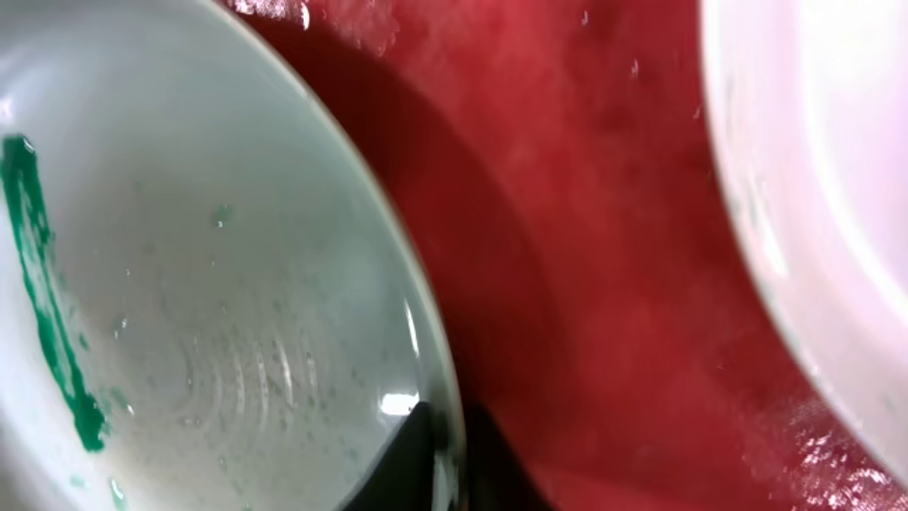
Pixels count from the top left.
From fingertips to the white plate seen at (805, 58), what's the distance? 3.4 in away.
